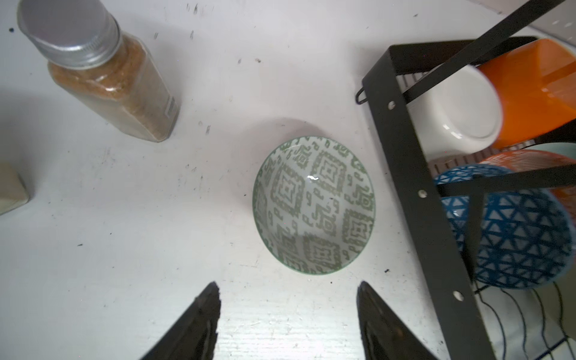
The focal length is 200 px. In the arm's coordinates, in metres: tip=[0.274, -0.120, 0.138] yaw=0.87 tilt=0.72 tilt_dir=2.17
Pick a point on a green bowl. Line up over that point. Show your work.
Green bowl: pixel (313, 194)
Going straight down, the gripper lands at: (256, 254)
Error right in the picture ~ 0.062 m
Error up in the picture ~ 0.061 m
Picture right, in the arm's axes = (cos(yaw), sin(yaw)) = (cos(0.87), sin(0.87)) = (0.645, 0.764)
Picture up, in the arm's axes = (-sin(yaw), cos(yaw)) = (-0.764, 0.645)
Move = error right * picture right + error up * picture up = 0.062 * (0.645, 0.764) + 0.061 * (-0.764, 0.645) = (-0.007, 0.087) m
New position = tip + move = (0.274, -0.120) + (-0.007, 0.087) = (0.267, -0.033) m
Distance to move = sqrt((-0.007)**2 + 0.087**2) = 0.087 m
Lined up to begin with (within 0.02 m)? 0.087 >= 0.02, so no
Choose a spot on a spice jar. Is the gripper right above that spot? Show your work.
Spice jar: pixel (100, 64)
Going straight down, the gripper lands at: (256, 254)
Error right in the picture ~ -0.108 m
Error up in the picture ~ 0.118 m
Picture right, in the arm's axes = (cos(yaw), sin(yaw)) = (cos(0.87), sin(0.87)) = (0.645, 0.764)
Picture up, in the arm's axes = (-sin(yaw), cos(yaw)) = (-0.764, 0.645)
Move = error right * picture right + error up * picture up = -0.108 * (0.645, 0.764) + 0.118 * (-0.764, 0.645) = (-0.160, -0.006) m
New position = tip + move = (0.274, -0.120) + (-0.160, -0.006) = (0.114, -0.126) m
Distance to move = sqrt((-0.160)**2 + (-0.006)**2) = 0.160 m
Lined up (within 0.02 m)? 0.160 >= 0.02, so no
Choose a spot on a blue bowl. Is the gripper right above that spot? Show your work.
Blue bowl: pixel (526, 248)
Going straight down, the gripper lands at: (256, 254)
Error right in the picture ~ 0.262 m
Error up in the picture ~ 0.006 m
Picture right, in the arm's axes = (cos(yaw), sin(yaw)) = (cos(0.87), sin(0.87)) = (0.645, 0.764)
Picture up, in the arm's axes = (-sin(yaw), cos(yaw)) = (-0.764, 0.645)
Move = error right * picture right + error up * picture up = 0.262 * (0.645, 0.764) + 0.006 * (-0.764, 0.645) = (0.164, 0.204) m
New position = tip + move = (0.274, -0.120) + (0.164, 0.204) = (0.438, 0.084) m
Distance to move = sqrt(0.164**2 + 0.204**2) = 0.262 m
Lined up (within 0.02 m)? 0.262 >= 0.02, so no
